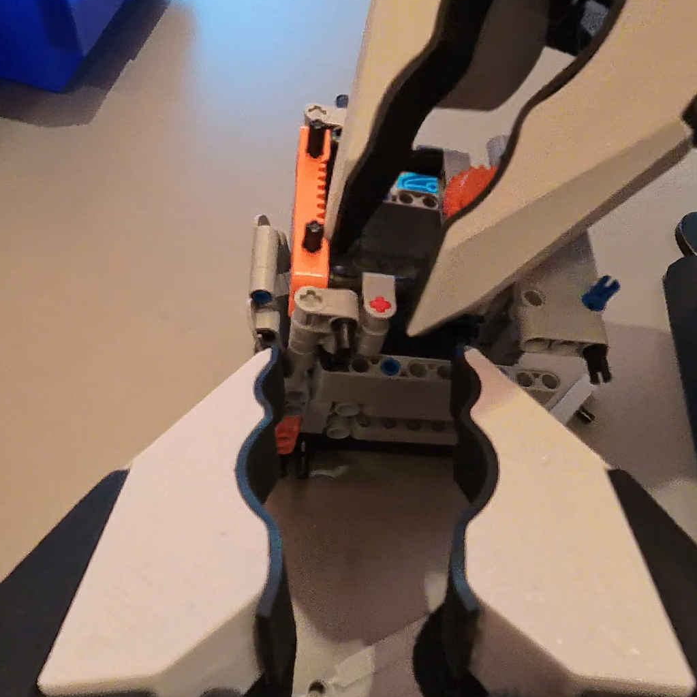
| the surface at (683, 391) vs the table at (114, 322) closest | the table at (114, 322) |
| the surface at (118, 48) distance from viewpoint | 33.7cm |
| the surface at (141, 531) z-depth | 7.9cm |
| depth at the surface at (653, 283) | 31.5cm |
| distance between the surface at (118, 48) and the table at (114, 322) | 19.6cm |
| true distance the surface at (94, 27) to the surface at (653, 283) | 31.8cm |
